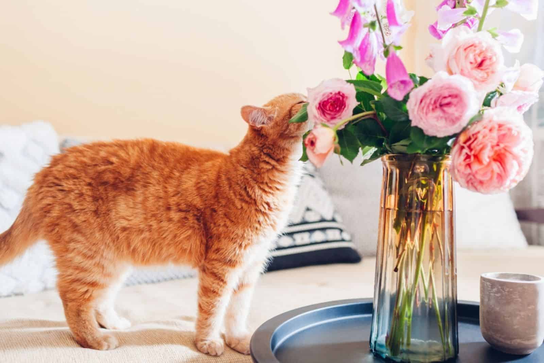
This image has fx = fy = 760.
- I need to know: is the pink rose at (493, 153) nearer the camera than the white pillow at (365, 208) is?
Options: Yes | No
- Yes
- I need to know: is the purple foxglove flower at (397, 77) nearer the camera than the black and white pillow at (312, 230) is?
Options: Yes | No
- Yes
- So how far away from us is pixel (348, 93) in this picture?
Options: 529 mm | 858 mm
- 858 mm
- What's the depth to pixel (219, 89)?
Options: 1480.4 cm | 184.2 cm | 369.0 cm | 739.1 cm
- 184.2 cm
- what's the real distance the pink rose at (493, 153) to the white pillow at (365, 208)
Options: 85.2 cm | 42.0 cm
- 85.2 cm
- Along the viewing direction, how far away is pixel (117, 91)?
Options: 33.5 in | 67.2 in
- 67.2 in
